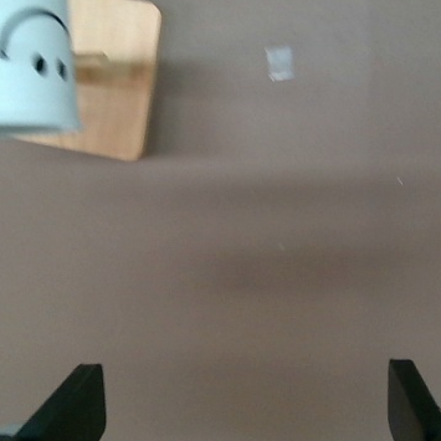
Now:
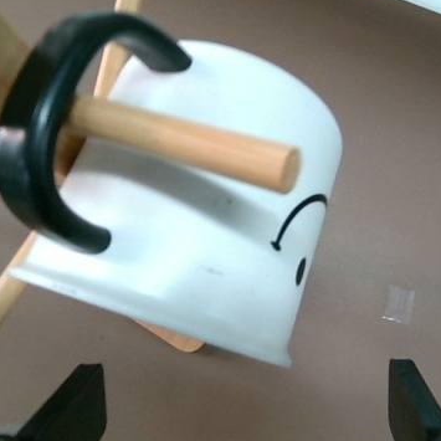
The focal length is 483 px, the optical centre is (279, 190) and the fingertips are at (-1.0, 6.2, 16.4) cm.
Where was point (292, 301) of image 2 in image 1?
[38, 84]
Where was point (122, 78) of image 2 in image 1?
out of view
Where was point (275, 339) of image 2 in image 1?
[22, 107]
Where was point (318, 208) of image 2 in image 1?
[40, 20]
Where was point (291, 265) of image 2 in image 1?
[24, 64]
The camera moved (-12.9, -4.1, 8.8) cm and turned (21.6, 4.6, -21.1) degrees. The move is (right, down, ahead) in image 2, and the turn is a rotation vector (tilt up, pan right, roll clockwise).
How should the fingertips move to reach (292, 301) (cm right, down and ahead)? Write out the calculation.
Same point in image 1: (38, 84)
Lens distortion: small
With the camera's turn undone = (38, 84) rotated by (-21.6, -4.6, 21.1) degrees = (22, 177)
Shift in x = 22 - 292 = -270 px
Pixels from centre = 22 - 279 = -257 px
Depth = (focal length · move right - pixels from centre · move ahead) / shift = (483 · (-12.9) - (-257) · 8.8) / (-270) = (-6230.7 - (-2261.6)) / (-270) = -3969.1 / (-270) = 14.7 cm
Right of the camera = (x - centre x) · depth / focal length = (292 - 279) · 14.7 / 483 = 0.4 cm
Down from the camera = (y - centre y) · depth / focal length = (301 - 190) · 14.7 / 483 = 3.4 cm
From the fingertips = (right, down, depth) - fingertips = (0.4, 3.4, 14.7) - (-1.0, 6.2, 16.4) = (1.4, -2.8, -1.7) cm
Would closing now pinch that exact spot? no
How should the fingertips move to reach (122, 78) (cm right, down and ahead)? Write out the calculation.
Same point in image 1: out of view, so can't triangulate
Depth by eye ≈ 15.3 cm
Right of the camera = (x - centre x) · depth / focal length = (122 - 279) · 15.3 / 483 = -5.0 cm
Down from the camera = (y - centre y) · depth / focal length = (78 - 190) · 15.3 / 483 = -3.5 cm
From the fingertips = (right, down, depth) - fingertips = (-5.0, -3.5, 15.3) - (-1.0, 6.2, 16.4) = (-4.0, -9.7, -1.1) cm
Would closing now pinch that exact spot? no
